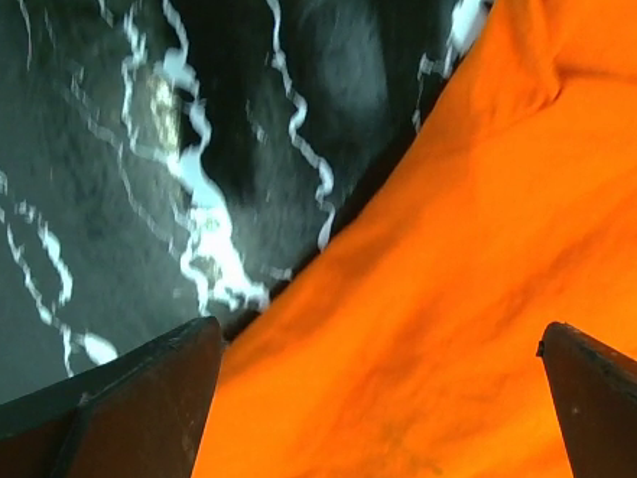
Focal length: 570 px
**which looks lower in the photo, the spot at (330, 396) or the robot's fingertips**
the spot at (330, 396)

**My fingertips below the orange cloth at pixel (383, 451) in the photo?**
no

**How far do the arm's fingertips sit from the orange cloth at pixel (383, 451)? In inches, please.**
around 3.3 inches

